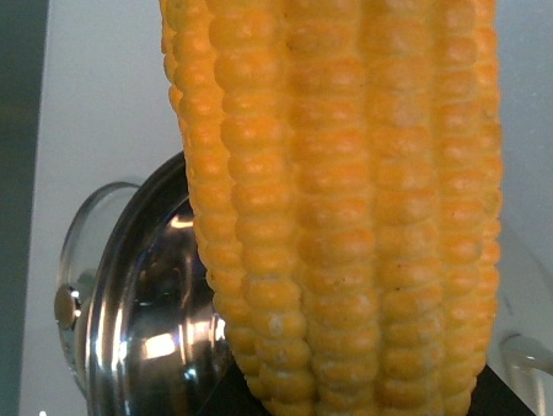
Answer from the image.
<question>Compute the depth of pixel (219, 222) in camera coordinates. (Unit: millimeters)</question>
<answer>Roughly 65 millimeters</answer>
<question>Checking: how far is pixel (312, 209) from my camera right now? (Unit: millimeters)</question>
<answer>Roughly 60 millimeters</answer>
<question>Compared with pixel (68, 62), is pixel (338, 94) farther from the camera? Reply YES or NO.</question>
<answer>NO</answer>
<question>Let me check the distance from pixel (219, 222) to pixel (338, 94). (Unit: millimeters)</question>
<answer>Roughly 23 millimeters</answer>
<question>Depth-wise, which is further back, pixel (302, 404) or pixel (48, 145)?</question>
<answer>Pixel (48, 145)</answer>
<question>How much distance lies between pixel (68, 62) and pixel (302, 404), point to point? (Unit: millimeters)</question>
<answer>Roughly 619 millimeters</answer>
